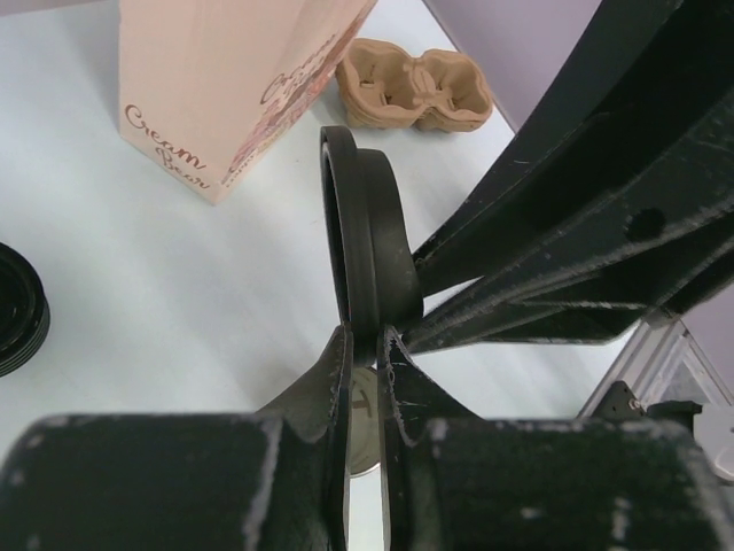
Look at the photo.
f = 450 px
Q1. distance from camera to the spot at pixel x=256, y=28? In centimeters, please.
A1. about 25.4 cm

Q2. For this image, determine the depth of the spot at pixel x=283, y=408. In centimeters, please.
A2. about 8.1 cm

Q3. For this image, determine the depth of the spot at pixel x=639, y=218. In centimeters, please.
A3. about 11.6 cm

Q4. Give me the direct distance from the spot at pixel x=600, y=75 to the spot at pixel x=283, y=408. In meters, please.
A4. about 0.120 m

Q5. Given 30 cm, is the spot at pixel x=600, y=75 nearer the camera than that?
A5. yes

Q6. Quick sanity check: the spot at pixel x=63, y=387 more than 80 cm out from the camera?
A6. no

